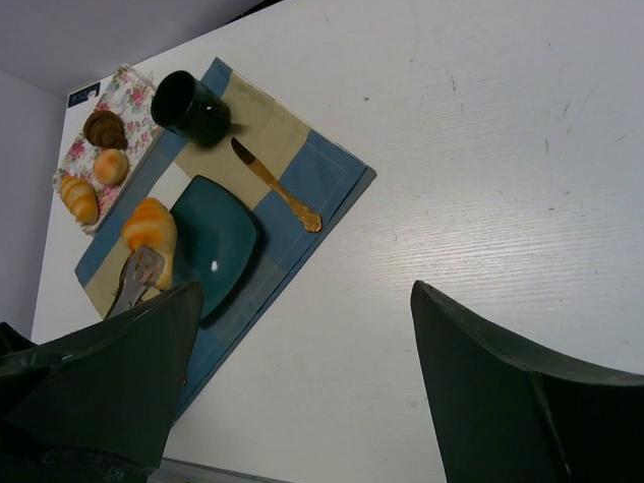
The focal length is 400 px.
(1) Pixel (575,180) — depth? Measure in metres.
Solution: 0.398 m
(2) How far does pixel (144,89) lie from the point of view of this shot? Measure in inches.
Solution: 29.6 in
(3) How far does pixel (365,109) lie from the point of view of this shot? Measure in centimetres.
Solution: 52.6 cm
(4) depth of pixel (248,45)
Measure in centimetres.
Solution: 65.2 cm
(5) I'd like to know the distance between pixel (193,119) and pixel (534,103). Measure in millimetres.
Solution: 441 mm
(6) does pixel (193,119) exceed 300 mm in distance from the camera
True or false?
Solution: True
